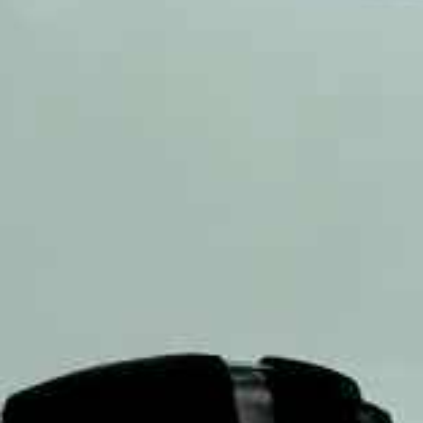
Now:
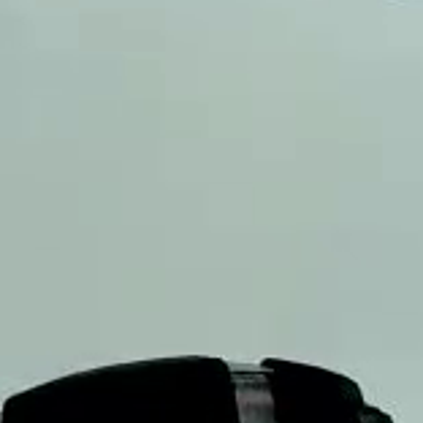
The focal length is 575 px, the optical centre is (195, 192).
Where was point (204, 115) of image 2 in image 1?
[206, 115]
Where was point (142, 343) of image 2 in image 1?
[143, 343]
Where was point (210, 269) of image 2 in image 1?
[211, 269]
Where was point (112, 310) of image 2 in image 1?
[113, 311]
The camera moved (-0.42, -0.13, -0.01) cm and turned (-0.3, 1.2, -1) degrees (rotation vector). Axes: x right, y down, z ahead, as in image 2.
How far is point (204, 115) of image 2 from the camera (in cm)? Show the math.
Same point in image 1: (206, 115)
Lens distortion: small
With the camera's turn undone = (206, 115) rotated by (0.3, -1.2, 1) degrees = (195, 112)
Disparity in x = 195 - 204 = -9 px, too small to triangulate
Estimated depth: about 27.1 cm
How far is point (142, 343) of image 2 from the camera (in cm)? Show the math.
Same point in image 1: (143, 343)
Lens distortion: small
With the camera's turn undone = (143, 343) rotated by (0.3, -1.2, 1) degrees = (128, 339)
Disparity in x = 128 - 142 = -14 px
Pixels from centre = 128 - 195 = -67 px
Depth = (focal length * move right - pixels from centre * move ahead) / disparity = (575 * (-0.42) - (-67) * (-0.01)) / (-14) = (-241.5 - 0.67) / (-14) = -242.17 / (-14) = 17.3 cm
